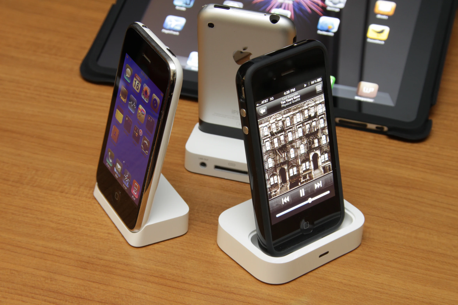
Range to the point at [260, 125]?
0.429 m

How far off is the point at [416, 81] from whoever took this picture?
0.565 m

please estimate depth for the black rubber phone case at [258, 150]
0.429 m

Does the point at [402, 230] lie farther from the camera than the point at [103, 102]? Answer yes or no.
no

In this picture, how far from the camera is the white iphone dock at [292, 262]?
0.445 m

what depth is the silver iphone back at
0.489 m

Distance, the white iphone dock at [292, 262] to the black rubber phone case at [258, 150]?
0.069 m

